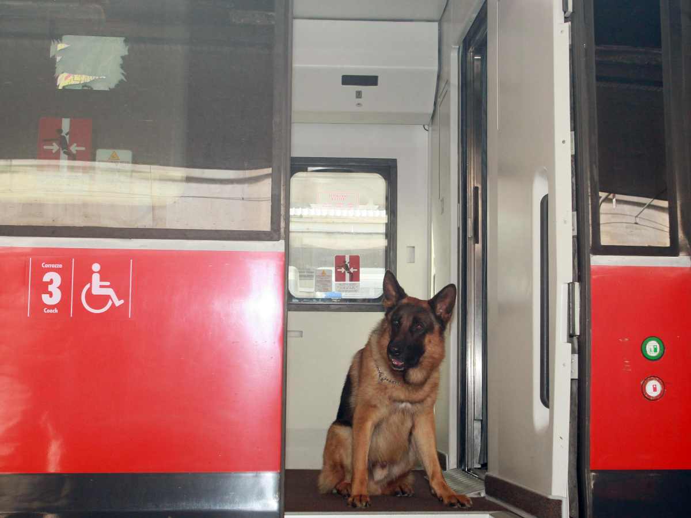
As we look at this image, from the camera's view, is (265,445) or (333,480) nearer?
(265,445)

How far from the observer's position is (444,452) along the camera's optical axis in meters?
4.05

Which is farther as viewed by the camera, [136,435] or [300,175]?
[300,175]

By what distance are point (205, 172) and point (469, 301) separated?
7.19 ft

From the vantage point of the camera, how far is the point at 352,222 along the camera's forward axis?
4723 millimetres

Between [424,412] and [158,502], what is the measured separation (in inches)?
68.7

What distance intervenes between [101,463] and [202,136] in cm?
108

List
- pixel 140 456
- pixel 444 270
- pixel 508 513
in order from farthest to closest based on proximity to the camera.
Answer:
1. pixel 444 270
2. pixel 508 513
3. pixel 140 456

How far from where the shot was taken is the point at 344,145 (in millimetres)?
4773

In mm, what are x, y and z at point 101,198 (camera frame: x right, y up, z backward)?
(-780, 194, -2176)

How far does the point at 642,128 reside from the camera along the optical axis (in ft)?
7.54

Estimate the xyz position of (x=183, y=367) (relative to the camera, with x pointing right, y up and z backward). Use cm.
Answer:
(-51, -34, -214)

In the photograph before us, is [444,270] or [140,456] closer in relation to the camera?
[140,456]

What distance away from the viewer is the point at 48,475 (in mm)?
2086

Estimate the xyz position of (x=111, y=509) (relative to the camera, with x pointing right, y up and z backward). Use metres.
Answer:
(-0.72, -0.77, -2.10)

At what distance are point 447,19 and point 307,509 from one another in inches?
118

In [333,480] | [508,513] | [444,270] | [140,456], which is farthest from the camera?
[444,270]

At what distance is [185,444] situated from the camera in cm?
213

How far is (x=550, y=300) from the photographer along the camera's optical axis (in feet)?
7.70

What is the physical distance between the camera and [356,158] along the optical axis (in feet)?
15.6

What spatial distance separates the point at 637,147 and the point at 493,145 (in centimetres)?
88

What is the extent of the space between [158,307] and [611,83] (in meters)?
1.67

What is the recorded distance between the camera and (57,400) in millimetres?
2100
